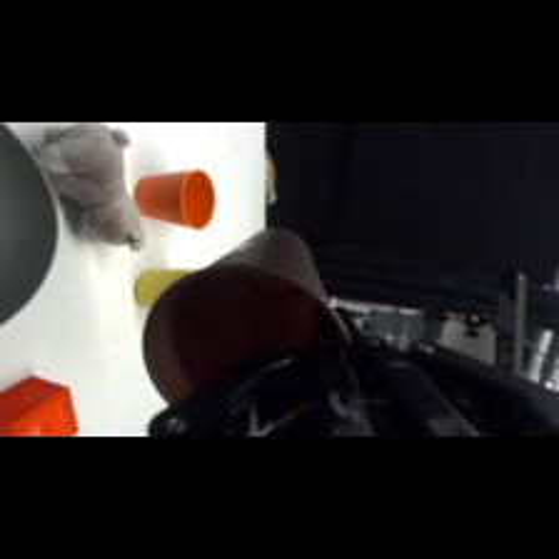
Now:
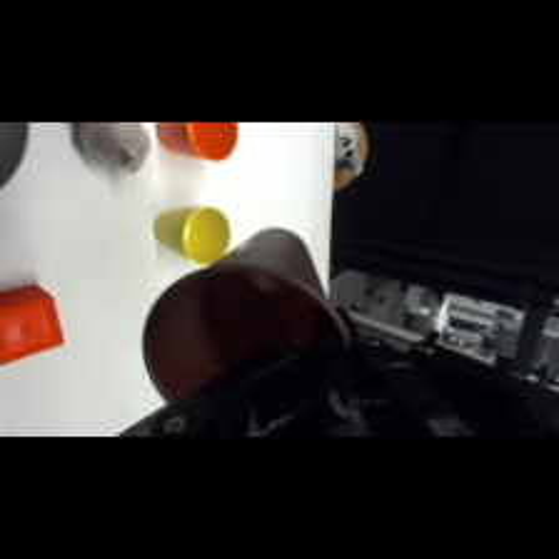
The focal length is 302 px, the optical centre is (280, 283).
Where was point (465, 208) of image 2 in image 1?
[370, 234]
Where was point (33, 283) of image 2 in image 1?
[30, 375]
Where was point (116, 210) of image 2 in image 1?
[102, 282]
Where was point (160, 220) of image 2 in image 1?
[142, 283]
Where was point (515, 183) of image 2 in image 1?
[402, 215]
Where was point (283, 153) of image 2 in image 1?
[231, 199]
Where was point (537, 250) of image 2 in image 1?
[421, 265]
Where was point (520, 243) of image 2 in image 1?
[409, 260]
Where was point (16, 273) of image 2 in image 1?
[12, 369]
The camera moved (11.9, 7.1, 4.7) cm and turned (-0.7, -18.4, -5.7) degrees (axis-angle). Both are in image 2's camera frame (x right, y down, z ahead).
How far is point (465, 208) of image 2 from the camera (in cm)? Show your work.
Match in image 1: (370, 234)
Lens distortion: small
With the camera's turn undone = (370, 234) rotated by (0.7, 18.4, 5.7) degrees = (497, 238)
Disparity in x = 497 - 465 = 32 px
Pixels from centre = 497 - 280 = 217 px
Depth = (focal length * move right - pixels from centre * move ahead) / disparity = (302 * 11.9 - 217 * 4.7) / 32 = (3593.8 - 1019.9) / 32 = 2573.9 / 32 = 80.4 cm
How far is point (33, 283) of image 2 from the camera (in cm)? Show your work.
Match in image 1: (30, 375)
Lens distortion: small
With the camera's turn undone = (30, 375) rotated by (0.7, 18.4, 5.7) degrees = (157, 339)
Disparity in x = 157 - 33 = 124 px
Pixels from centre = 157 - 280 = -123 px
Depth = (focal length * move right - pixels from centre * move ahead) / disparity = (302 * 11.9 - (-123) * 4.7) / 124 = (3593.8 - (-578.1)) / 124 = 4171.9 / 124 = 33.6 cm
